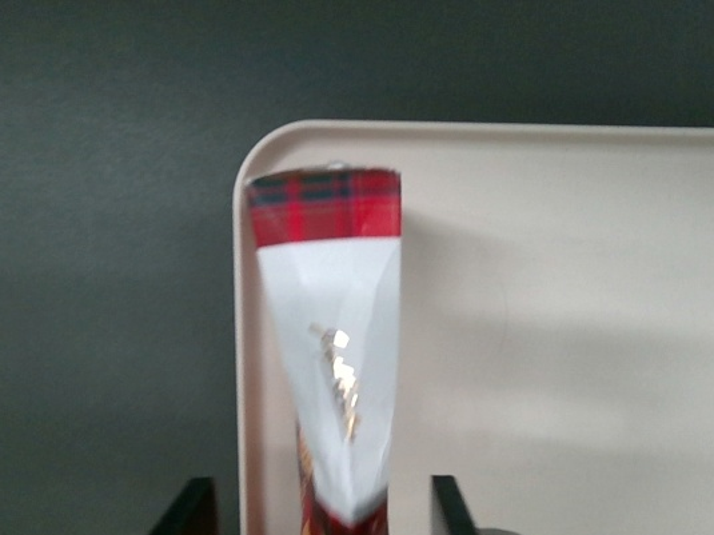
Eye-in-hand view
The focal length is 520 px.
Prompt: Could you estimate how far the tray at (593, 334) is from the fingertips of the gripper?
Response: 15.3 cm.

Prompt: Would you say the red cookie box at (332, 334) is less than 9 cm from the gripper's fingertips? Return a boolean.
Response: True

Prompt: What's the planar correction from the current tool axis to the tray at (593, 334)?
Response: Right 12.3 cm, then up 3.6 cm.

